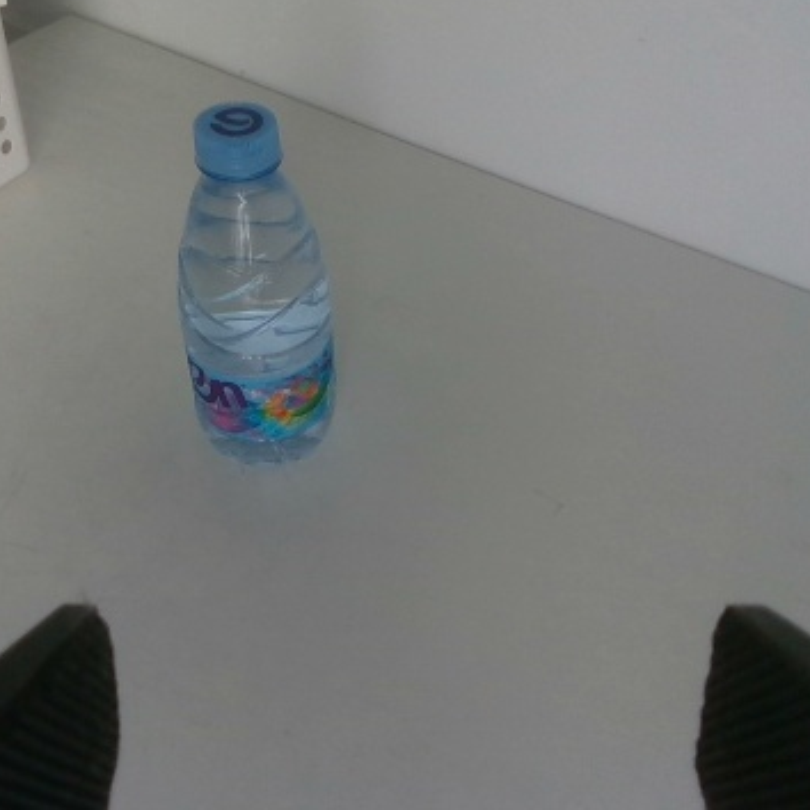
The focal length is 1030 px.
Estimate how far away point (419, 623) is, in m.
0.432
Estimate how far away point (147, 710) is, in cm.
40.8
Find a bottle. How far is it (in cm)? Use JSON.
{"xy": [255, 275], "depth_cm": 39.9}
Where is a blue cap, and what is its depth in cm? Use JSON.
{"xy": [234, 131], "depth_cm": 37.8}
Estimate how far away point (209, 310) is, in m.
0.410
